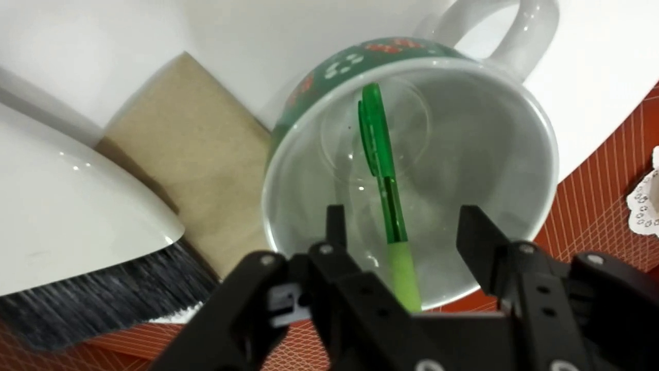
> 9.6 centimetres — is pixel (374, 226) closer than that to the camera? Return a boolean.
False
> 10 centimetres — is the pen at (392, 205) closer than that to the camera? Return a boolean.
False
> Report the point-to-point distance between the pen at (392, 205) and pixel (200, 38).
12.7 centimetres.
> How much further from the lens than pixel (472, 211) is pixel (132, 259)?
8.0 centimetres.
